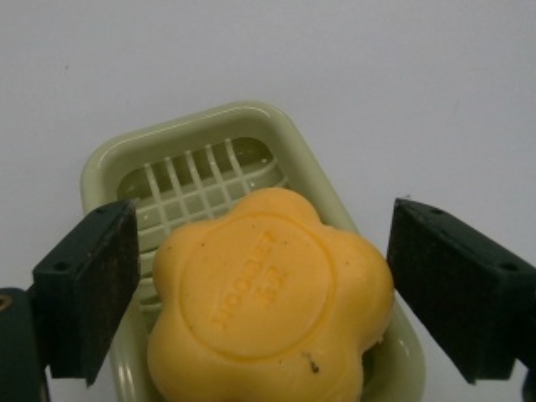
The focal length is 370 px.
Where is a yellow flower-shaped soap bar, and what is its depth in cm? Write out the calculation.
Position in the image: (275, 288)
Edges: (159, 295), (392, 295)
Size in the image = 392 − 159 = 233 px
Real size ≈ 4.8 cm
Distance from the camera = focal length × real size ÷ size in the image = 370 × 4.8 ÷ 233 = 7.6 cm
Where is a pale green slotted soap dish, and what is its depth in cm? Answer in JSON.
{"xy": [188, 163], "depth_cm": 15.1}
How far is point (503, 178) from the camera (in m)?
0.162
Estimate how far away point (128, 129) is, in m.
0.184
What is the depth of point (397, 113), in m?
0.183
